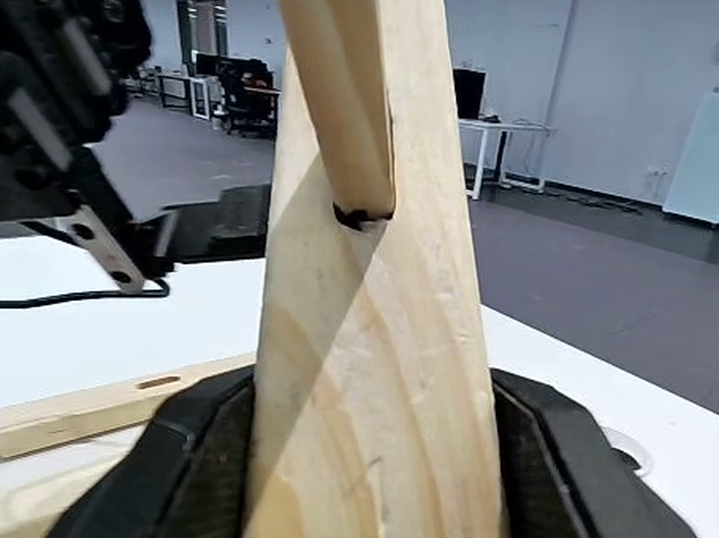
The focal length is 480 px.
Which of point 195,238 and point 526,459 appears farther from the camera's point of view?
point 195,238

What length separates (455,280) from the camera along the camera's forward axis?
3.38 inches

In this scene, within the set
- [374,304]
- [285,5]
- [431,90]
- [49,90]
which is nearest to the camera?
[285,5]

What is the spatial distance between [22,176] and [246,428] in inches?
4.04

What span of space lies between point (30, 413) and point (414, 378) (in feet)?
1.088

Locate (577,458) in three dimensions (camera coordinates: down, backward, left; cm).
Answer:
(2.5, -6.0, -2.9)

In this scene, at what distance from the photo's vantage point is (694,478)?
31.7 centimetres

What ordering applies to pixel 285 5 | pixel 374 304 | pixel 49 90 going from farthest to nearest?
pixel 49 90
pixel 374 304
pixel 285 5

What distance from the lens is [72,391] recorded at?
360 mm

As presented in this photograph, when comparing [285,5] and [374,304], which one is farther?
[374,304]

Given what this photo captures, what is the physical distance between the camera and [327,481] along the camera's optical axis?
71 millimetres

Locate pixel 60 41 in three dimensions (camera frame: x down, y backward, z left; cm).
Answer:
(-6.0, -14.5, 8.1)

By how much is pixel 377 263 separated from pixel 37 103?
0.104m

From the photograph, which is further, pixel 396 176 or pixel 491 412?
pixel 396 176

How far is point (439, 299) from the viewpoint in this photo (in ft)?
0.274

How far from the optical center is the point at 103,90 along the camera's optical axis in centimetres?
15.7

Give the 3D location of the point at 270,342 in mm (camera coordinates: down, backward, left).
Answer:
(13, -83, 15)

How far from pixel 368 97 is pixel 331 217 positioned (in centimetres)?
2.8

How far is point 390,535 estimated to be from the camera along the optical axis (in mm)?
66

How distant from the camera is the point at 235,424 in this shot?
0.073 meters

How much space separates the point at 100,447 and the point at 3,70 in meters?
0.261

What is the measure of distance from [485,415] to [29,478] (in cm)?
31.3

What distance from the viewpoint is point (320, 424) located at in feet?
0.245
